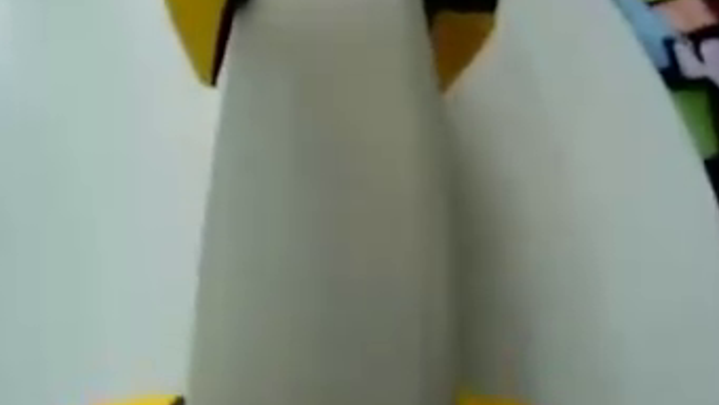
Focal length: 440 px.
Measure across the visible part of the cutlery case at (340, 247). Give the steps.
True size ≈ 5.6 cm
Edges: (203, 234), (449, 258)
Size in the image = √((449 - 203)² + (258 - 234)²) = 247 px
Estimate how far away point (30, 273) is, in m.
0.146
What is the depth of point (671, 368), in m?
0.115
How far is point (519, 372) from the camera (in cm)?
12.2
